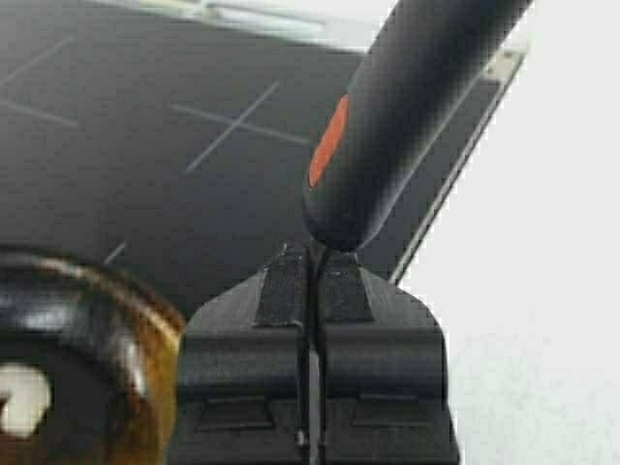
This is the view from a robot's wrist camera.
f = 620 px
From the camera's point of view, is pixel x=512, y=69 or pixel x=46, y=333 farther away?
pixel x=512, y=69
What's the depth to pixel x=506, y=65?
roughly 540 mm
Distance, pixel x=314, y=133 to pixel x=62, y=368?
roughly 263 mm
distance from camera to pixel x=62, y=368?
roughly 335 mm
